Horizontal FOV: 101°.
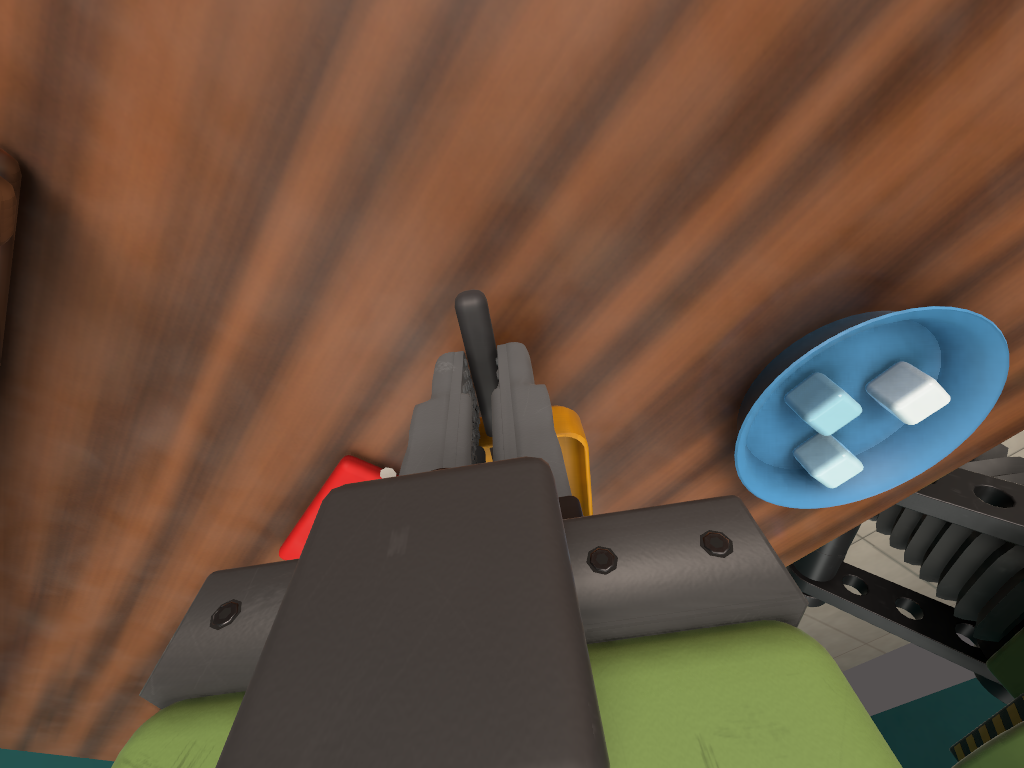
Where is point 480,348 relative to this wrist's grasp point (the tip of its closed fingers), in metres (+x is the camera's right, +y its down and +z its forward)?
(-0.002, -0.010, -0.012)

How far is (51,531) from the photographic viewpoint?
10.93 inches

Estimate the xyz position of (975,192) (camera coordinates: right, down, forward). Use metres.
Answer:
(0.209, -0.086, 0.189)

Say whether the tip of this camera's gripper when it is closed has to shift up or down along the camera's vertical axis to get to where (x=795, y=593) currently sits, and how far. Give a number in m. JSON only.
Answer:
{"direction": "down", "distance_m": 0.031}

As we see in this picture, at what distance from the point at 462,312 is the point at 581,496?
11.9 cm

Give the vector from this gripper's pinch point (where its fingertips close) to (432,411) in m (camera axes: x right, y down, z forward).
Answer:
(-0.014, 0.010, -0.037)

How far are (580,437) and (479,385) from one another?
0.046 meters

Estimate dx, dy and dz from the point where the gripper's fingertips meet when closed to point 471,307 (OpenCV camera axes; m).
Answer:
(-0.004, -0.023, -0.021)

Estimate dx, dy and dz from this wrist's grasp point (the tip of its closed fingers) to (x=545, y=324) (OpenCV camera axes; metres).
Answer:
(0.026, -0.028, 0.056)

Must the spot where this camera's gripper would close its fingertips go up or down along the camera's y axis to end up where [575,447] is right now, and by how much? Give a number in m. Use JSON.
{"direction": "down", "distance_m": 0.031}

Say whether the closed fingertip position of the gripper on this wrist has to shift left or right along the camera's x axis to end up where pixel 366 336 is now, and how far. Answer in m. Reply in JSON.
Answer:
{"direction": "left", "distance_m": 0.064}

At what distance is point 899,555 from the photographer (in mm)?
1715

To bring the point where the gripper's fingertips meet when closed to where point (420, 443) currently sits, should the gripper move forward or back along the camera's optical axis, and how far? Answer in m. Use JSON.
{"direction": "back", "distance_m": 0.047}

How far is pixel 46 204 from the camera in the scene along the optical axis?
0.558 feet

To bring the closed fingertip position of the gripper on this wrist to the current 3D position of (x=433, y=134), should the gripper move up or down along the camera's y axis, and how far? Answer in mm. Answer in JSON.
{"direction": "up", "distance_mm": 96}

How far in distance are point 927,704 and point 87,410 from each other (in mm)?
4213

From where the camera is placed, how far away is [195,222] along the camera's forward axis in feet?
0.581

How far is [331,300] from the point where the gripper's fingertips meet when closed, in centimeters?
9.5

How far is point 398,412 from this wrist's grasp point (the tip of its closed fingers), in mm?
100

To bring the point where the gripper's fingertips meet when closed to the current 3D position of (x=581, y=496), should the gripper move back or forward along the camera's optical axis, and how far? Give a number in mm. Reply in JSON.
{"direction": "forward", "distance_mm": 52}
